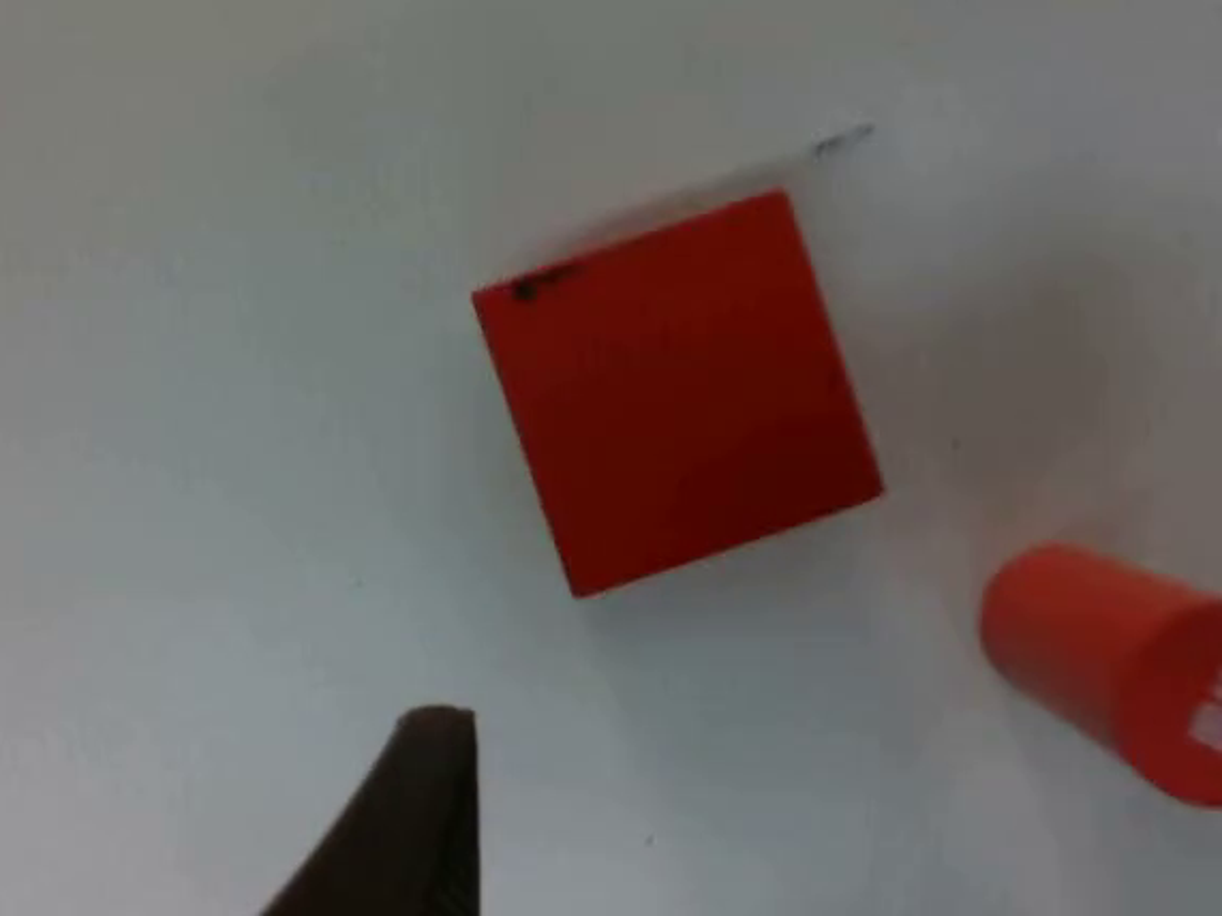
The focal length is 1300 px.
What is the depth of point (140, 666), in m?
0.242
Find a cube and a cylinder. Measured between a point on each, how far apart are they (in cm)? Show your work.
Cube: pixel (677, 392), depth ≈ 19.3 cm
Cylinder: pixel (1113, 666), depth ≈ 18.7 cm
Difference across the image ≈ 7.3 cm
Depth difference = 19.3 - 18.7 = 0.6 cm
Straight-line distance = √(difference across the image² + depth difference²) = √(7.3² + 0.6²) = 7.3 cm
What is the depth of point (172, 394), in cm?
24.0
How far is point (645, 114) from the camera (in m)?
0.240
